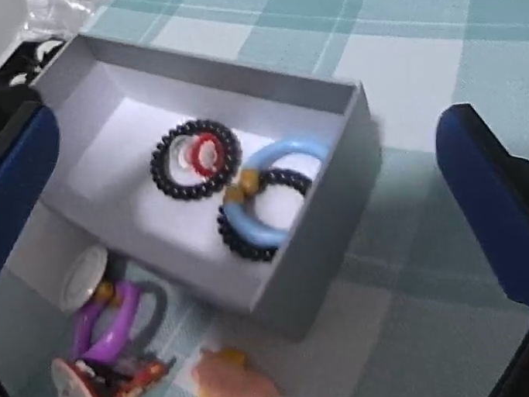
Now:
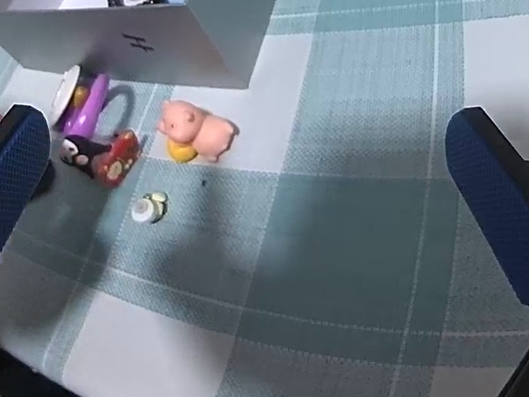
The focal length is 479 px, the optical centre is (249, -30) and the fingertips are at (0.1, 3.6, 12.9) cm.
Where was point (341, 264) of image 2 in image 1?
out of view
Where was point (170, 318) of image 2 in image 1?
out of view
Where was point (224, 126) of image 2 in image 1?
[267, 384]
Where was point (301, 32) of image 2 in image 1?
[379, 286]
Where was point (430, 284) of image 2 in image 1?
out of view
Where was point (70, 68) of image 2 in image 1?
[95, 247]
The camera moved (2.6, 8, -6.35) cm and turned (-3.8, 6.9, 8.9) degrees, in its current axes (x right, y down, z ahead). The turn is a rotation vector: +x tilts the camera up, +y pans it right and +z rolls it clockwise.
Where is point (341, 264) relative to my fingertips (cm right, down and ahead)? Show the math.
Same point in image 1: out of view, so can't triangulate
Depth ≈ 14.9 cm
Right of the camera ≈ 3.3 cm
Down from the camera ≈ 10.7 cm
From the fingertips = (right, down, depth) - fingertips = (3.3, 10.7, 14.9) - (0.1, 3.6, 12.9) = (3.2, 7.1, 2.0) cm
Between the fingers? no
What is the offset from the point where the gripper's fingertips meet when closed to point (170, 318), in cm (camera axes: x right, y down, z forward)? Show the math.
Same point in image 1: out of view, so can't triangulate
Depth ≈ 15.4 cm
Right of the camera ≈ -3.2 cm
Down from the camera ≈ 14.0 cm
From the fingertips = (right, down, depth) - fingertips = (-3.2, 14.0, 15.4) - (0.1, 3.6, 12.9) = (-3.3, 10.4, 2.5) cm
Between the fingers? no
